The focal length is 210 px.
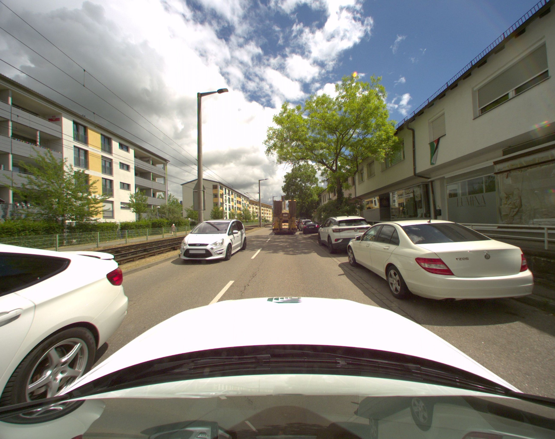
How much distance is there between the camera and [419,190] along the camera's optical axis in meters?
13.2

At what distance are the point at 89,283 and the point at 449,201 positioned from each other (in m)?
13.3

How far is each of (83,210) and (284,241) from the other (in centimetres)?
1678

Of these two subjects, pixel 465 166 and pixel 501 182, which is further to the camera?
pixel 465 166

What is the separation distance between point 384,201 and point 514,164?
10.5 metres

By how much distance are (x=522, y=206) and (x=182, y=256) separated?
11995mm

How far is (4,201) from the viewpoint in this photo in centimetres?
1690

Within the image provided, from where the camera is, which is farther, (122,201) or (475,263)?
(122,201)

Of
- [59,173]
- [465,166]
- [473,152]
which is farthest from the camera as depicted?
[59,173]

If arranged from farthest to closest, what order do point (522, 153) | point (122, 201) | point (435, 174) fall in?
1. point (122, 201)
2. point (435, 174)
3. point (522, 153)

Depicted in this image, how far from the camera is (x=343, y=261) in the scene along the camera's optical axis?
7388mm

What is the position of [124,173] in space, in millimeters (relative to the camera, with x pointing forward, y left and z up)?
(29187, 22027, 6150)

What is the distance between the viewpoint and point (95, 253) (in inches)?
103

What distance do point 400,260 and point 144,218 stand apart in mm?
37802

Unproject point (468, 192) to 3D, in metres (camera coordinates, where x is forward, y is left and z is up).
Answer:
(10.26, -9.26, 1.26)

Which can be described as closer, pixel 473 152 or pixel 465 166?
pixel 473 152

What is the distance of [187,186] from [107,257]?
69.1 metres

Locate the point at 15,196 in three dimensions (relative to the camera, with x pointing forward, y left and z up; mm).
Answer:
(17958, 22993, 1827)

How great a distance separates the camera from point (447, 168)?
1079cm

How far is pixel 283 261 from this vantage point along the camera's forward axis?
7.71 m

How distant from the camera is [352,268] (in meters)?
6.38

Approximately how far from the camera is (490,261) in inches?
123

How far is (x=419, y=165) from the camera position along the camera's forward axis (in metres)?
11.6
